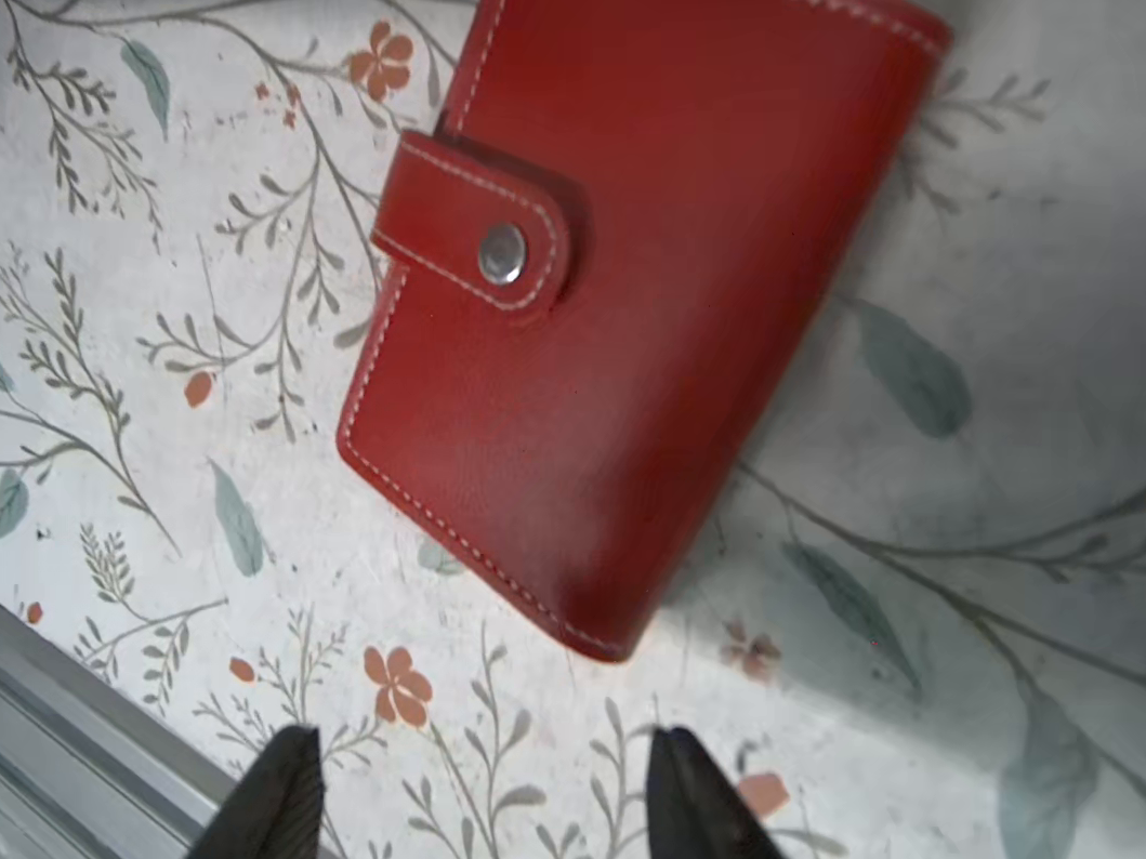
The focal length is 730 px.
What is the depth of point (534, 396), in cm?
12.2
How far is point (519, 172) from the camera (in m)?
0.122
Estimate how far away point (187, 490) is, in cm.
19.4
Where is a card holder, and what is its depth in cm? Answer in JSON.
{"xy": [642, 256], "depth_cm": 11.1}
